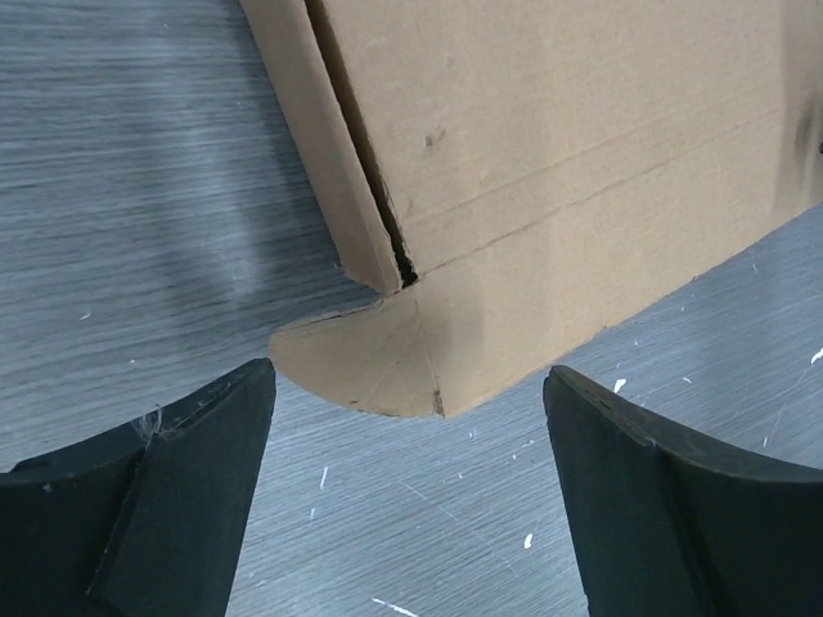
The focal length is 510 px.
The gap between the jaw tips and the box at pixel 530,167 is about 3.2 inches.
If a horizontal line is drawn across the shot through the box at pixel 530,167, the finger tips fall below it.
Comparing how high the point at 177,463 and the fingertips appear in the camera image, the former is lower.
